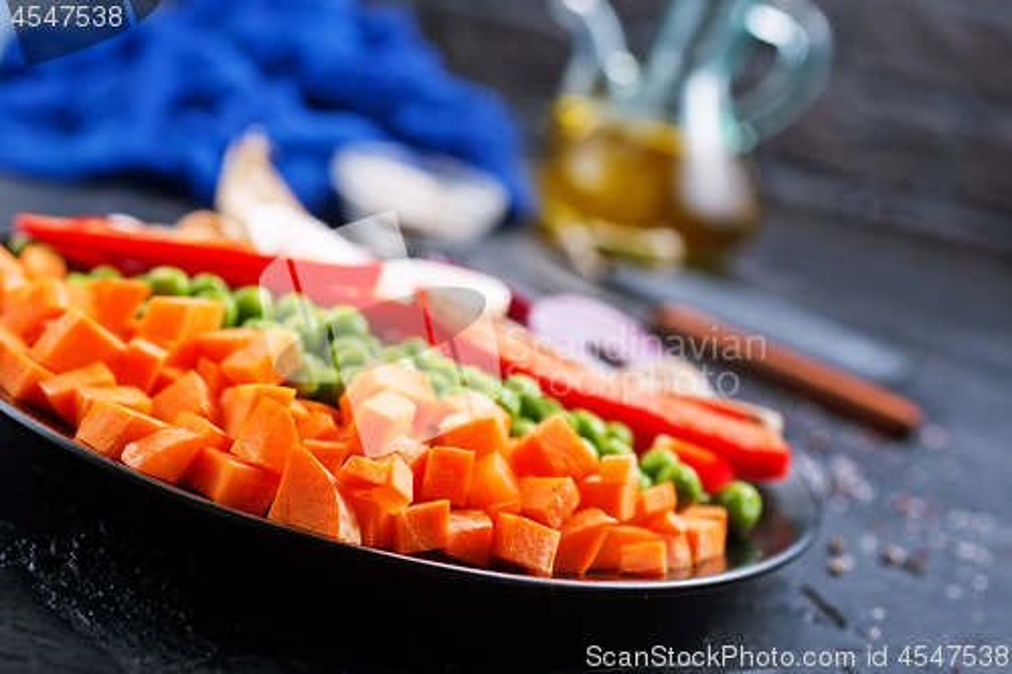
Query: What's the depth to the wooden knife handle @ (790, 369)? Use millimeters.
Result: 442 millimeters
